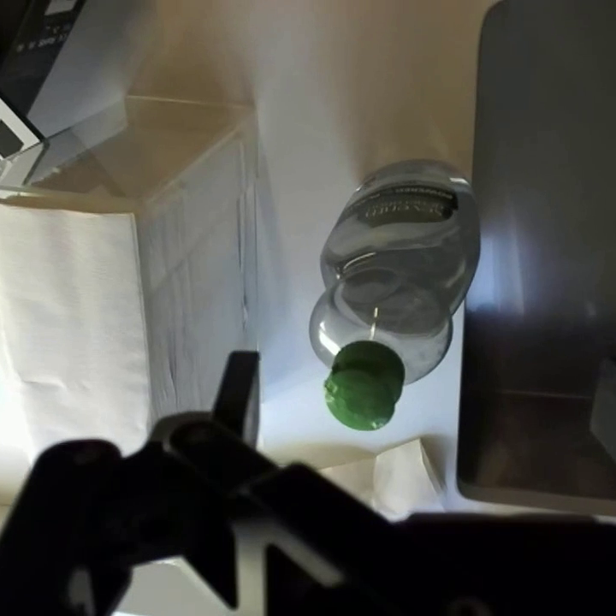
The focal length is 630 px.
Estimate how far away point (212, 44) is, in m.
0.414
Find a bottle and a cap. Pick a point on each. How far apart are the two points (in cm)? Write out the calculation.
Bottle: at (401, 249), depth ≈ 30.9 cm
Cap: at (363, 386), depth ≈ 24.5 cm
Difference in the image plane ≈ 6.5 cm
Depth difference = 30.9 - 24.5 = 6.4 cm
Straight-line distance = √(difference in the image plane² + depth difference²) = √(6.5² + 6.4²) = 9.1 cm
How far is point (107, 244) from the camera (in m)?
0.292
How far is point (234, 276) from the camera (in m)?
0.463
